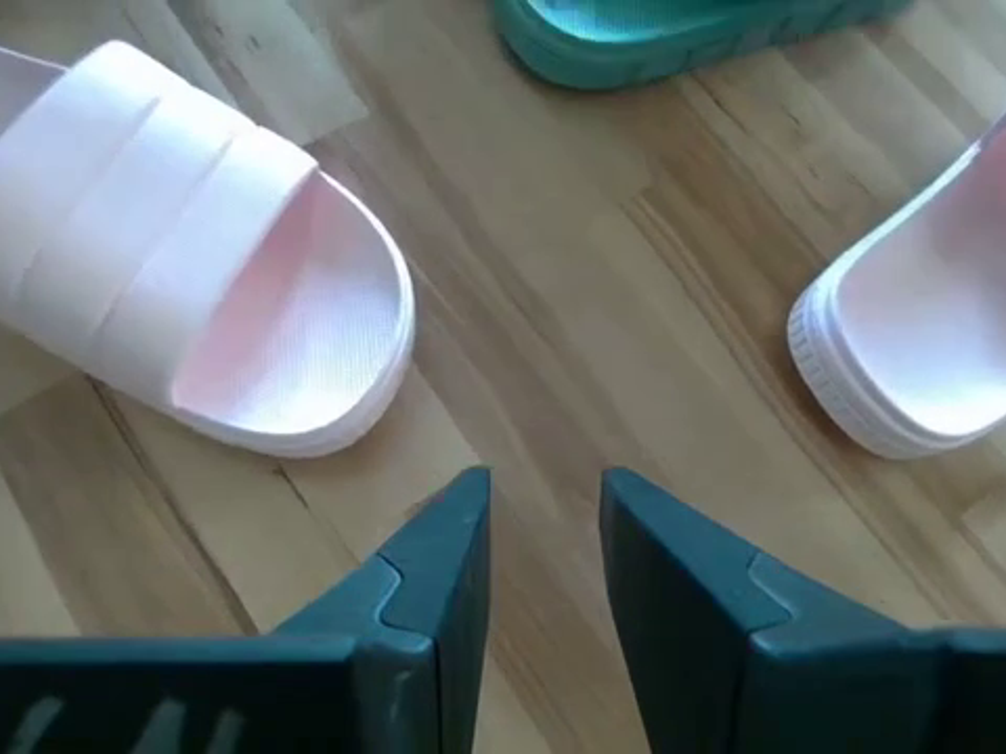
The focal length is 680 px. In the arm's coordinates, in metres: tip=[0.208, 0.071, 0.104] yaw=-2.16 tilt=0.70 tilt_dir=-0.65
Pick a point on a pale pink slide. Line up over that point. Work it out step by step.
Pale pink slide: pixel (116, 216)
Spot straight below the gripper: (503, 559)
Gap right in the picture ≈ -0.110 m
Gap up in the picture ≈ 0.083 m
Picture right, in the arm's axes = (cos(yaw), sin(yaw)) = (cos(-2.16), sin(-2.16)) = (-0.556, -0.831)
Picture up, in the arm's axes = (-sin(yaw), cos(yaw)) = (0.831, -0.556)
Move = gap right × picture right + gap up × picture up = -0.110 × (-0.556, -0.831) + 0.083 × (0.831, -0.556) = (0.130, 0.045) m
Goal = tip + move = (0.208, 0.071) + (0.130, 0.045) = (0.338, 0.116) m
Length of the move = √(0.130² + 0.045²) = 0.138 m
Lined up before the move (within 0.02 m)? 0.138 ≥ 0.02, so no
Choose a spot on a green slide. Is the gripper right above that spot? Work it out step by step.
Green slide: pixel (592, 42)
Spot straight below the gripper: (503, 559)
Gap right in the picture ≈ 0.034 m
Gap up in the picture ≈ 0.196 m
Picture right, in the arm's axes = (cos(yaw), sin(yaw)) = (cos(-2.16), sin(-2.16)) = (-0.556, -0.831)
Picture up, in the arm's axes = (-sin(yaw), cos(yaw)) = (0.831, -0.556)
Move = gap right × picture right + gap up × picture up = 0.034 × (-0.556, -0.831) + 0.196 × (0.831, -0.556) = (0.144, -0.137) m
Goal = tip + move = (0.208, 0.071) + (0.144, -0.137) = (0.352, -0.066) m
Length of the move = √(0.144² + (-0.137)²) = 0.199 m
Lined up (within 0.02 m)? 0.199 ≥ 0.02, so no
